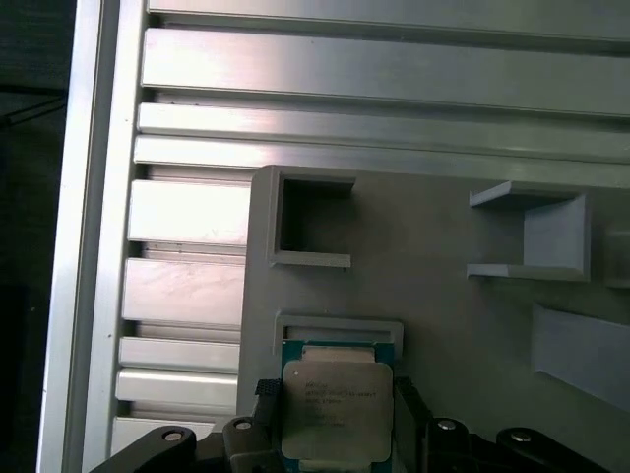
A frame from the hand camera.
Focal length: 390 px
Estimate the distance from the camera to the single grey fixture plate at column 443, row 326. Answer: 7.4 inches
Guess how far pixel column 596, row 439 is from the lens. Answer: 7.4 inches
In three-dimensional space, how far apart are pixel column 541, row 24 and the cpu at column 337, row 404? Answer: 8.4 inches
